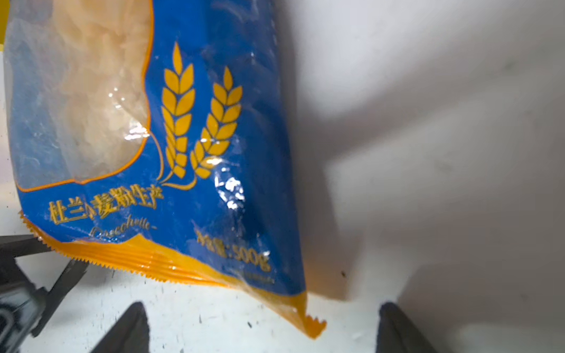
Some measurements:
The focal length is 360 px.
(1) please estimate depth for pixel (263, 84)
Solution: 4.3 inches
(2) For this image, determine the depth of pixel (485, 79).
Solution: 3.3 inches
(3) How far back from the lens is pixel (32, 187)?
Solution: 7.2 inches
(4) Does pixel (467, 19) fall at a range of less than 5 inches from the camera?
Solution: yes
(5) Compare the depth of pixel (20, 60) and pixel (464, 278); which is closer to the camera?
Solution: pixel (464, 278)
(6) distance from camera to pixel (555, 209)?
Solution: 3.1 inches
